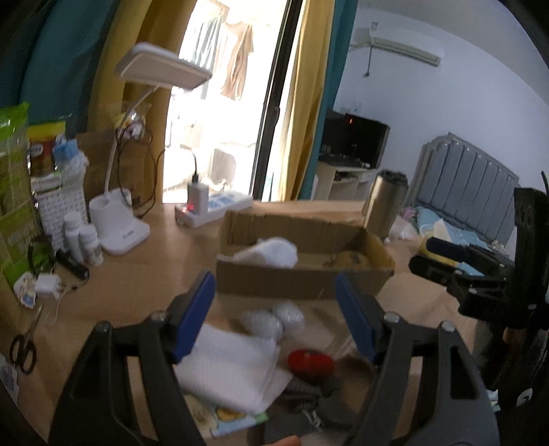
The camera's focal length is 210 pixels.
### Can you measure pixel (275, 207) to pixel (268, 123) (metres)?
~0.881 metres

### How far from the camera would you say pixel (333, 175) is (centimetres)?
~134.5 centimetres

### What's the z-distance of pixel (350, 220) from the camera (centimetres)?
~55.5 centimetres

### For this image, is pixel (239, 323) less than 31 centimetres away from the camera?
yep

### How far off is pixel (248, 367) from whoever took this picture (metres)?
~0.156 metres

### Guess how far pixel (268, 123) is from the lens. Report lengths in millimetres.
~1225 millimetres

